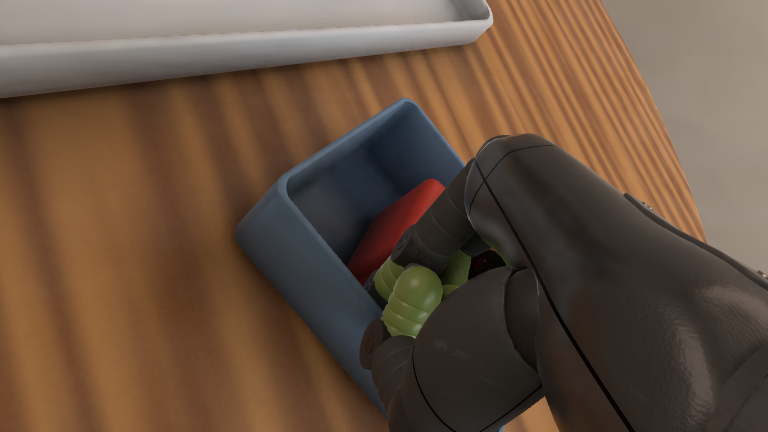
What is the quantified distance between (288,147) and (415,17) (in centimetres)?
17.3

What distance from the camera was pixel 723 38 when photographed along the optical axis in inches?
60.93

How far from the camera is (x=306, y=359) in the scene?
20.0 centimetres

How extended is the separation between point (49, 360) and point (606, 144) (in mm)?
479

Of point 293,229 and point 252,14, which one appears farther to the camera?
point 252,14

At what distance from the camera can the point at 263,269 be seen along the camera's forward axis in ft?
0.650

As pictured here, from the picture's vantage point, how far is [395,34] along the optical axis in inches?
11.49

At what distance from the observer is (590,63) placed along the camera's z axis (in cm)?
53.9

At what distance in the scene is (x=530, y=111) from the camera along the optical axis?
40.7 centimetres

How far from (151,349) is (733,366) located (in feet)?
0.556

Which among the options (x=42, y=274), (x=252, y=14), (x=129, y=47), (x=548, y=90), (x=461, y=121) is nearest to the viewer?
(x=42, y=274)

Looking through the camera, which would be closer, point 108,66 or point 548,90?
point 108,66

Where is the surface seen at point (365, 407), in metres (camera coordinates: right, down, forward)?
(-0.008, 0.085, 0.207)

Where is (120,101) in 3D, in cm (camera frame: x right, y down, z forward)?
(-11.1, -4.8, 19.8)

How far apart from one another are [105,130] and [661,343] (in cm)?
20.2

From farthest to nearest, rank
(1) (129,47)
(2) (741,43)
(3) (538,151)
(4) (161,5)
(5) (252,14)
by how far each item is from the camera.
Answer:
(2) (741,43) > (5) (252,14) > (4) (161,5) > (1) (129,47) > (3) (538,151)

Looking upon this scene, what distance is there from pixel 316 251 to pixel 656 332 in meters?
0.120

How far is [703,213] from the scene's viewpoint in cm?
168.3

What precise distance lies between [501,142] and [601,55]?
1.731ft

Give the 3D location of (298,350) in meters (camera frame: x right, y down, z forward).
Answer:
(-0.036, 0.057, 0.199)

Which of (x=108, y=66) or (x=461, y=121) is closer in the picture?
(x=108, y=66)

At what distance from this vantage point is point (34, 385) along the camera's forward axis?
0.477 feet

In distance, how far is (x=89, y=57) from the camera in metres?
0.172
